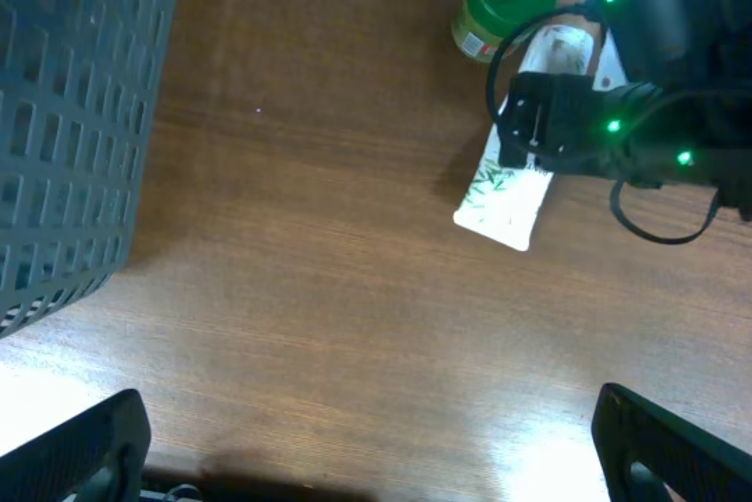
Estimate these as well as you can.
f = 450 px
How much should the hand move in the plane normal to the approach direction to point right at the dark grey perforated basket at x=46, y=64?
Left by 6.6 inches and up by 2.3 inches
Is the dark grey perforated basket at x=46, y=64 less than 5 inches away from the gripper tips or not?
No
